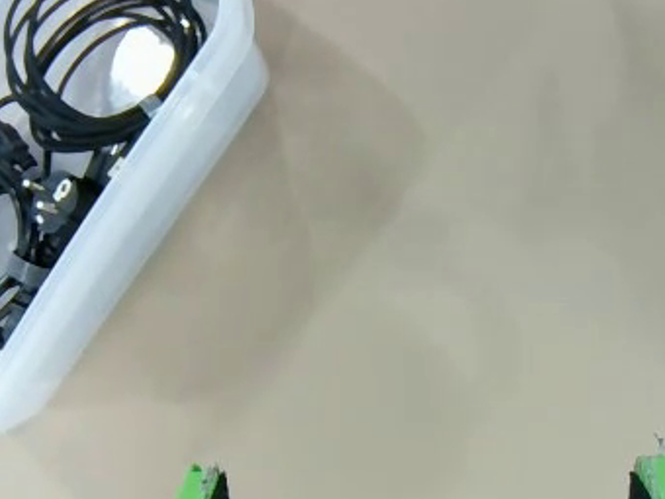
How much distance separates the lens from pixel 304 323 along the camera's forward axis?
0.426 metres

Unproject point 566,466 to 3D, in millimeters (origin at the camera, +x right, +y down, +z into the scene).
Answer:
(135, 127, 385)

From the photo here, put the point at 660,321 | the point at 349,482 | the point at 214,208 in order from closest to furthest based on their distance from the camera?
the point at 660,321 → the point at 349,482 → the point at 214,208

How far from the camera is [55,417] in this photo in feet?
1.526

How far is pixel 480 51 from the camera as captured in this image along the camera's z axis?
41.1cm

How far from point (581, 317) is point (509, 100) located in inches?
5.31

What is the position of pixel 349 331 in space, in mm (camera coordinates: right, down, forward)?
(10, 49, 419)

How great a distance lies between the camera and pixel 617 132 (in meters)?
0.390

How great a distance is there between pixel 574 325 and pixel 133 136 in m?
0.277

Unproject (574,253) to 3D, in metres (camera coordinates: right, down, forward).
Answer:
(0.138, 0.001, 0.392)

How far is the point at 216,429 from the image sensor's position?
436 mm

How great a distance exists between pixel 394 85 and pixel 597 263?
0.161 metres

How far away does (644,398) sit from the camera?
37.6 centimetres

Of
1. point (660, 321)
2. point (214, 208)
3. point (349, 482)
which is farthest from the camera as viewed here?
point (214, 208)

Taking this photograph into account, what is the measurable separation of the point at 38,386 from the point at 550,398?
313mm

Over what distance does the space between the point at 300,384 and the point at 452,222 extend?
0.133 meters

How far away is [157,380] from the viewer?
1.467 ft

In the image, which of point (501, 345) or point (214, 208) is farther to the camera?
point (214, 208)

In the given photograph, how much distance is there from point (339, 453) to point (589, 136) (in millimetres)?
241

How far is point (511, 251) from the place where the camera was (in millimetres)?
400

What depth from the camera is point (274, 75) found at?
440 mm

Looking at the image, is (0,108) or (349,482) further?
(0,108)

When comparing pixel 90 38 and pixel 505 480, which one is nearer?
pixel 505 480
